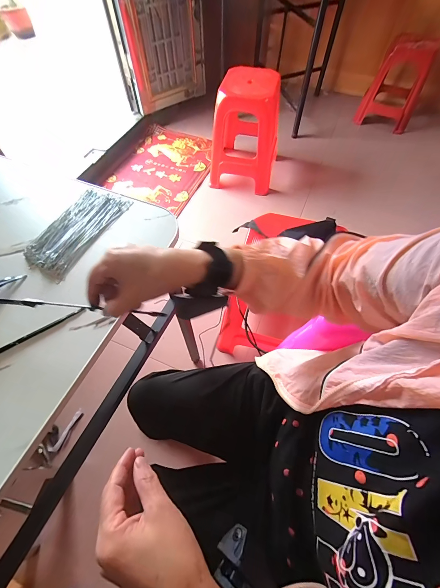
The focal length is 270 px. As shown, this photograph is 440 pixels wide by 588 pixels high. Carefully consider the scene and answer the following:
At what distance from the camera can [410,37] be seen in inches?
65.48

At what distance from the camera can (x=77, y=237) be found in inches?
17.22

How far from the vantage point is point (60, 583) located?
2.440ft

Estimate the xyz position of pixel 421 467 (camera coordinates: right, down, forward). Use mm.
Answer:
(142, 122, 190)

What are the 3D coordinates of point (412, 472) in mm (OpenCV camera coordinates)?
(139, 129, 196)

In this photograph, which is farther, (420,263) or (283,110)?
(283,110)

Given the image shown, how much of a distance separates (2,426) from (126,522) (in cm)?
19.0

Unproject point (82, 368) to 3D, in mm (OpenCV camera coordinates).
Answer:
(-177, 96, 347)

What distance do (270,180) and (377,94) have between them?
1.36 meters

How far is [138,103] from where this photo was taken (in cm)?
180.1

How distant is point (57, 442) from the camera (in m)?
0.92

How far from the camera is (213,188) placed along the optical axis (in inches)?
62.89

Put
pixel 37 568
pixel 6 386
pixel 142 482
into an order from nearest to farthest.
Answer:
pixel 142 482, pixel 6 386, pixel 37 568

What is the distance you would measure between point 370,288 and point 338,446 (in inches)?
6.27

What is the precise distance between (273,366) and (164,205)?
1.28m

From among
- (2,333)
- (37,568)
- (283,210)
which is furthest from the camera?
(283,210)

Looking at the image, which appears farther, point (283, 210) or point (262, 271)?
point (283, 210)

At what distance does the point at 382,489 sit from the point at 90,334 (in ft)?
1.15

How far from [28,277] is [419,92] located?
104.37 inches

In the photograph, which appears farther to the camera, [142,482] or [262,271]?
[262,271]

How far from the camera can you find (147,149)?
1812mm

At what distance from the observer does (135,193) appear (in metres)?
1.56

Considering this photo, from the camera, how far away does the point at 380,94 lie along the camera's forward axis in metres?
2.05
